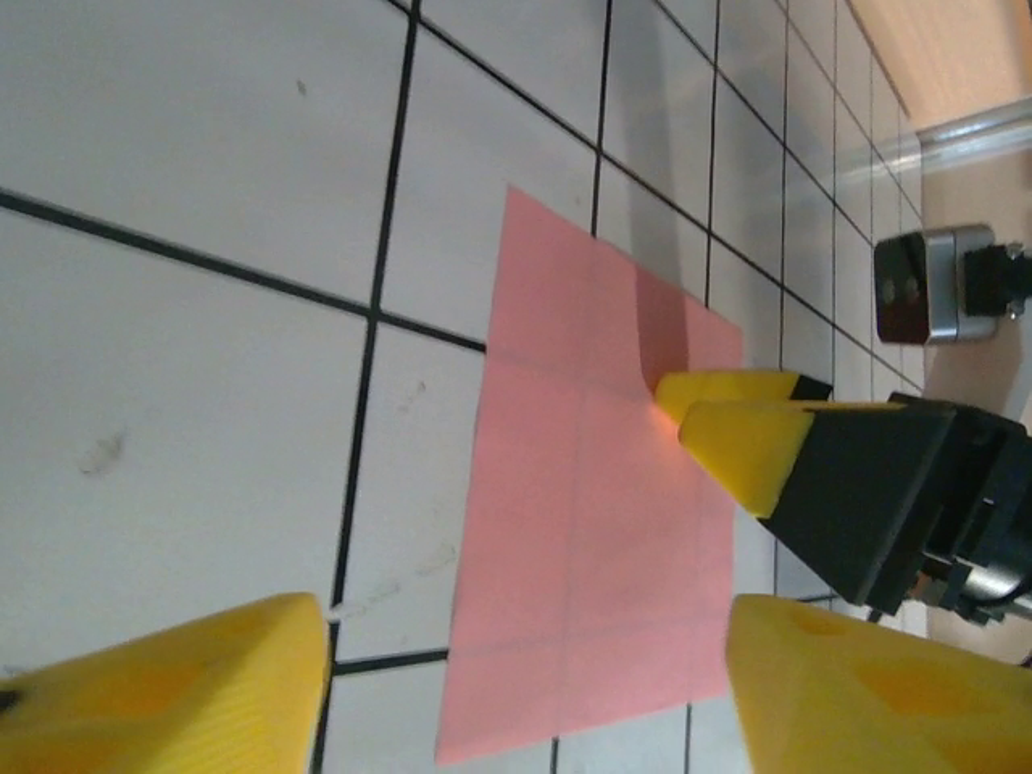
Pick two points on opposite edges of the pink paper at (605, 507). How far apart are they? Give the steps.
Actual size ≈ 19.4 cm
Edges: (579, 729), (635, 266)
Apparent size = √((635 - 579)² + (729 - 266)²) = 466 px
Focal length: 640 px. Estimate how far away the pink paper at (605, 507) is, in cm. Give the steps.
Distance from the camera = focal length × actual size / apparent size = 640 × 19.4 / 466 = 26.6 cm
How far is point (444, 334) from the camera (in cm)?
20.7
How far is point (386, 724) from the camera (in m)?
0.184
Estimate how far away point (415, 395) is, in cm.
19.7
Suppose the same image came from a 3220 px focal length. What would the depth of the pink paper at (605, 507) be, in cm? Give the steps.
Distance from the camera = focal length × actual size / apparent size = 3220 × 19.4 / 466 = 134.1 cm
